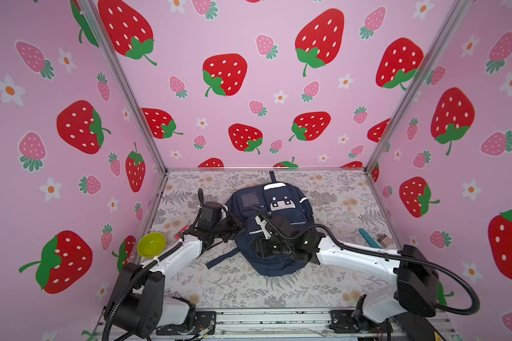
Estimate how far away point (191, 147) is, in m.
1.17
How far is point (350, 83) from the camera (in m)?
0.92
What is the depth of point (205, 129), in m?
1.08
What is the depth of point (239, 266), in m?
0.89
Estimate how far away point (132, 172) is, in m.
0.99
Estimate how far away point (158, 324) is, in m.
0.52
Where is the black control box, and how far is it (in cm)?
(420, 334), 71.0 cm
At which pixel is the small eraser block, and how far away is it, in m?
(386, 241), 0.934 m
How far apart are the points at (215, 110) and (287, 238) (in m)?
0.71
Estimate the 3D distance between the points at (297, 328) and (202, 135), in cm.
94.2
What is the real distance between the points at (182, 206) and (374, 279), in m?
0.91
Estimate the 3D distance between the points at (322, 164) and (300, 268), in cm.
64.8
